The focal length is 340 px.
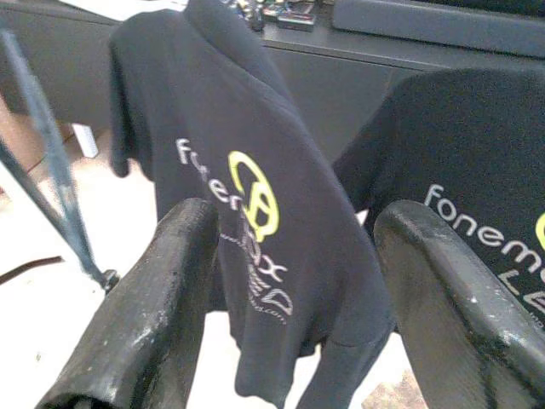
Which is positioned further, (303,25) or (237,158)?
(303,25)

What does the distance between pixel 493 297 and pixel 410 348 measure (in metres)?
0.029

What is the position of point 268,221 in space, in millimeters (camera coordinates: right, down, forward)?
(-4, 11, 292)

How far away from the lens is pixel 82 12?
821 mm

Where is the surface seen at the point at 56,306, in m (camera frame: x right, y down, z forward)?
(-0.563, 0.253, 0.886)

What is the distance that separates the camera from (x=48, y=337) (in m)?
0.827

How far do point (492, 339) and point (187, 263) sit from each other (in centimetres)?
5.6

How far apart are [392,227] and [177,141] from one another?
0.326 meters

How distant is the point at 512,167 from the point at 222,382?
72.2 centimetres

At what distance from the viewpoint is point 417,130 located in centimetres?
34.9

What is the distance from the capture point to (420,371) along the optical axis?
0.080 meters

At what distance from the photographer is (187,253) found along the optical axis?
7.1 centimetres

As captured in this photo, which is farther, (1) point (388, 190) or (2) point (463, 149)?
(1) point (388, 190)

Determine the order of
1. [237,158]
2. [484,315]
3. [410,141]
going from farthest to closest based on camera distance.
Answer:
[410,141]
[237,158]
[484,315]

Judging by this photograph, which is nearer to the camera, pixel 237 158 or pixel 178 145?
pixel 237 158

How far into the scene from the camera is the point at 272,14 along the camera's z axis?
869 millimetres

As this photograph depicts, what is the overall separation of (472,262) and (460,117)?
292 mm

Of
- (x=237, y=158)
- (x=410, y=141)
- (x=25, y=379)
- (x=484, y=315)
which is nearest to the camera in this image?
(x=484, y=315)

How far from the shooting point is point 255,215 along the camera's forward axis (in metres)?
0.303

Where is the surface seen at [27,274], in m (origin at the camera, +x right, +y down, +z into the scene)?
(-0.685, 0.184, 0.950)

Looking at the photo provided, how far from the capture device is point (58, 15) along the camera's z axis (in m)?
0.829

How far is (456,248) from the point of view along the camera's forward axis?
0.075m

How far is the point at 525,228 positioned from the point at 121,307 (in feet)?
1.148
